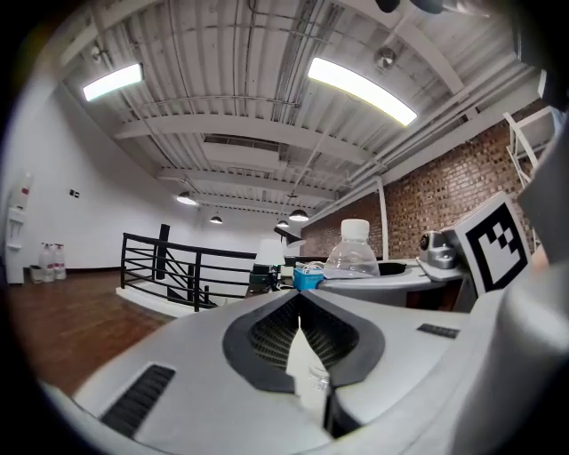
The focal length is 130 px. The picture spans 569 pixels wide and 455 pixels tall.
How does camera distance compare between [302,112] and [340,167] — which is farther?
[340,167]

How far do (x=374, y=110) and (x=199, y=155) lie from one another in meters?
3.27

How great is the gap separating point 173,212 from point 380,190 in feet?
17.71

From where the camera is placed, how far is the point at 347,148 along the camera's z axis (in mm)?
1965

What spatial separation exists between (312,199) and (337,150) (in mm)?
2444

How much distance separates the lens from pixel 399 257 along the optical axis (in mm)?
1741

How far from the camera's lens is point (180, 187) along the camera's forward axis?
11.516ft

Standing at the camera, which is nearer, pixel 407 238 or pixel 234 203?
pixel 407 238

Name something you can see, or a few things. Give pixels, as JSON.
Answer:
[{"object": "bottle", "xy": [353, 257]}]

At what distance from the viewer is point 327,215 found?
414.6cm

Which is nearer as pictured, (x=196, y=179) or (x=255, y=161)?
(x=255, y=161)

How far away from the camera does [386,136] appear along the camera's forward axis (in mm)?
1664

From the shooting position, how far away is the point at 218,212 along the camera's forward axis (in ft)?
15.55

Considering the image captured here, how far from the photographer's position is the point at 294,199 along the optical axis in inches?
177.16

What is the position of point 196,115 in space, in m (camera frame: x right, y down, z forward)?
(-1.415, -1.628, 1.399)

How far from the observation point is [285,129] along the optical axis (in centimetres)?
173.3

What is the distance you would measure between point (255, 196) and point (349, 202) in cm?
299.3

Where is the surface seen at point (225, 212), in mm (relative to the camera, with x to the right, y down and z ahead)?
(-2535, -458, 4819)
